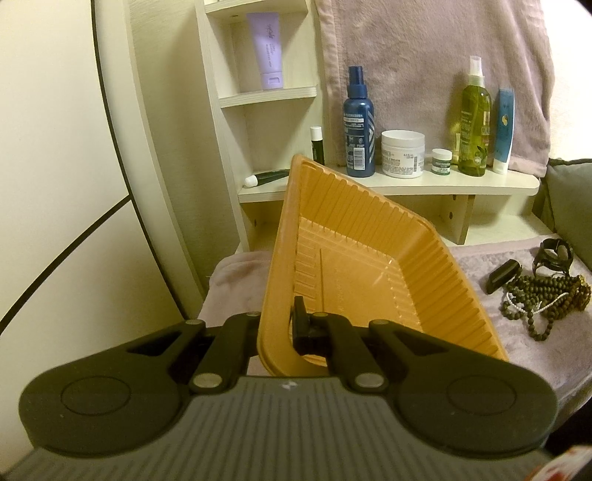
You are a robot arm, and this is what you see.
Check if point (x=409, y=266) is closer to camera than point (x=110, y=274). Write 1 for yes and 0 for no.
1

Let me know whether point (x=507, y=342) is farther from the camera than 4.9in. Write 1 for yes and 0 for no.
1

What distance separates point (x=393, y=180) from the camera, in inches? Round it.
14in, roughly.

Is it the case that point (x=501, y=147) is closer to the camera than point (x=488, y=199)? Write 1 for yes and 0 for no.
1

Estimate how far from the lens point (x=482, y=137) is. [inches] Round it.
Looks like 12in.

How far from point (x=110, y=274) is point (x=482, y=137), in inches? Round it.
Best guess: 24in.

